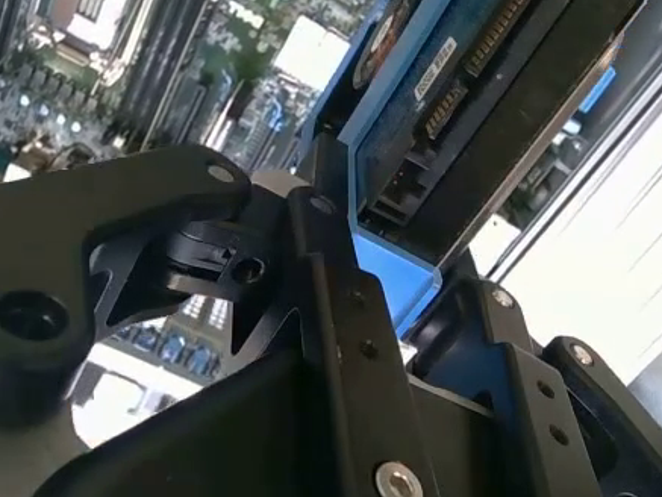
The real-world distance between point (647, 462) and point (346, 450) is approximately 57 mm.
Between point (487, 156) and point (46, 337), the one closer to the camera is point (46, 337).
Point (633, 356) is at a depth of 601 mm.
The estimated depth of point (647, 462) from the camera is 94 mm.
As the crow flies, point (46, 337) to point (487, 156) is 86 mm.
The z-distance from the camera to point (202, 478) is 65 mm.
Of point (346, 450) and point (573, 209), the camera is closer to point (346, 450).
